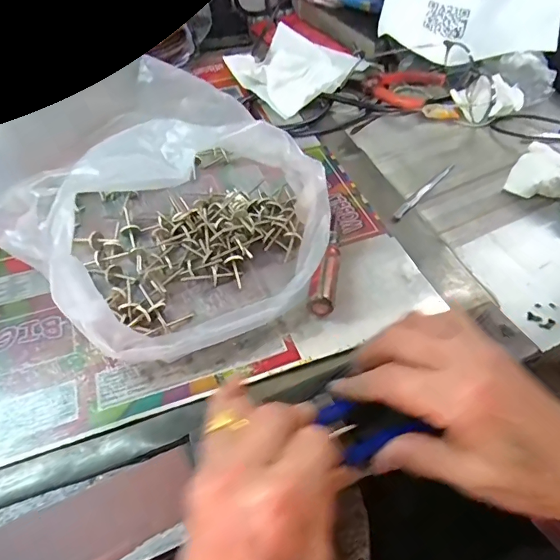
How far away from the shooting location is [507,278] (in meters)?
0.342

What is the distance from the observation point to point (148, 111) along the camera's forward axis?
42.1 cm

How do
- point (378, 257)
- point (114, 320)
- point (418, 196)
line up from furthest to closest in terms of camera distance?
1. point (418, 196)
2. point (378, 257)
3. point (114, 320)

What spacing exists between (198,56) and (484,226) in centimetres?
46.4

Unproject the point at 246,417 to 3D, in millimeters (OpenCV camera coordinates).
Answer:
(-16, 67, 212)

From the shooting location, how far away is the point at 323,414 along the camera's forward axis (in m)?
0.251

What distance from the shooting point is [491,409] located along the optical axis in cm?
19.6

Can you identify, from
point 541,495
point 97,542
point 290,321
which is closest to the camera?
point 541,495

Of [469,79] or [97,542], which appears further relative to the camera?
[469,79]

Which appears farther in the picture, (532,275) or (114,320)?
(532,275)

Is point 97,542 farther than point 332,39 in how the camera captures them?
No

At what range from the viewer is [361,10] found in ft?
1.999

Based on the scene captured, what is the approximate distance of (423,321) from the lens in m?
0.238

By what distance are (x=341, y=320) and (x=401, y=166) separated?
210mm

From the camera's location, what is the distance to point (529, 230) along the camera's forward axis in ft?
1.254

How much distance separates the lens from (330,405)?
0.251 meters

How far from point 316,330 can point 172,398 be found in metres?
0.107

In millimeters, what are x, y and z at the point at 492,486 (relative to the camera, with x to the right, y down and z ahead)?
(99, 96, 203)

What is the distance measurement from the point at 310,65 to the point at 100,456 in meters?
0.494

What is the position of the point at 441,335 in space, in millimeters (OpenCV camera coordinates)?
(85, 29, 230)

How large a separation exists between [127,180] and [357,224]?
19.8 cm

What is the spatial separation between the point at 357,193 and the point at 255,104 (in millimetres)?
196

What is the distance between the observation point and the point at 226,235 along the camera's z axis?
1.171ft
